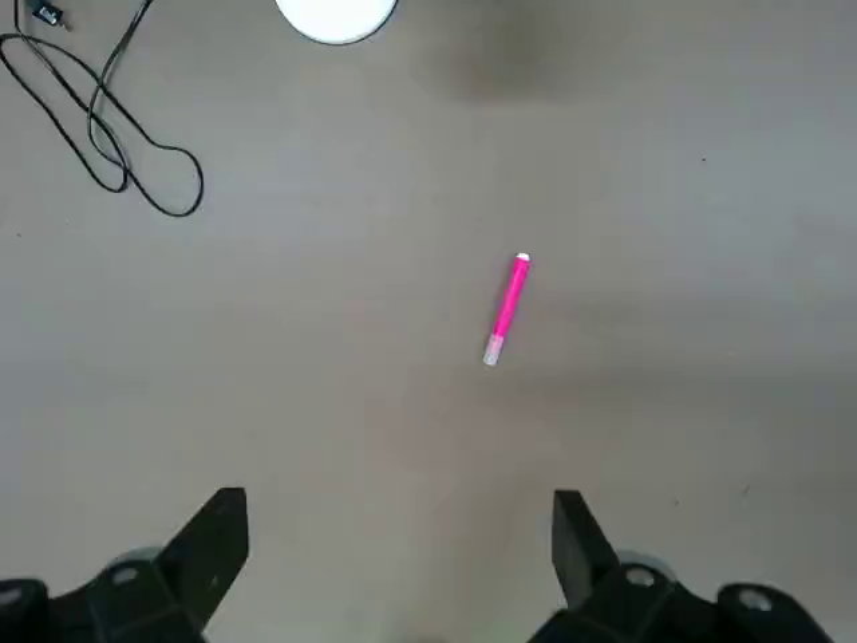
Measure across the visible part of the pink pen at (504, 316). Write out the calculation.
True span ≈ 13.3 cm
Edge pixels: (489, 364), (525, 253)
Span in the image = √((525 − 489)² + (364 − 253)²) = 117 px
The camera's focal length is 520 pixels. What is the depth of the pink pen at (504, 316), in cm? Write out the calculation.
Distance from the camera = focal length × true span / span in the image = 520 × 13.3 / 117 = 59.1 cm
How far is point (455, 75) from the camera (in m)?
0.56
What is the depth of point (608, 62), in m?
0.55
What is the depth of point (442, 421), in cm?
62.6
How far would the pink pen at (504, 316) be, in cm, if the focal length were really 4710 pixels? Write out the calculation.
Distance from the camera = focal length × true span / span in the image = 4710 × 13.3 / 117 = 535.4 cm
